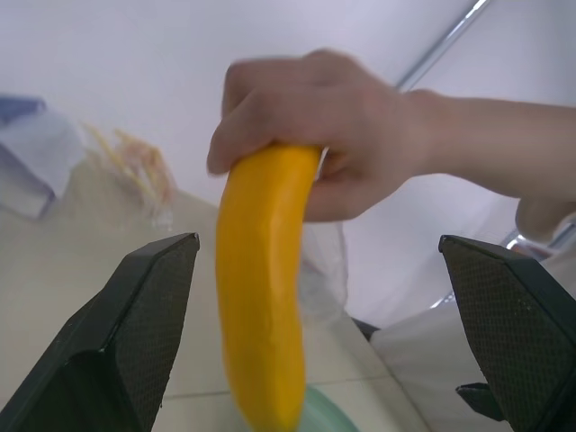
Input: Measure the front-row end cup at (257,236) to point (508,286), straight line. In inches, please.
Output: I can't spot any front-row end cup.
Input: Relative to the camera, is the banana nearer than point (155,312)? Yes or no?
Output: no
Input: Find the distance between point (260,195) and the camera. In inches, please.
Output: about 4.8 inches
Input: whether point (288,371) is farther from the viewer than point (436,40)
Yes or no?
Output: no
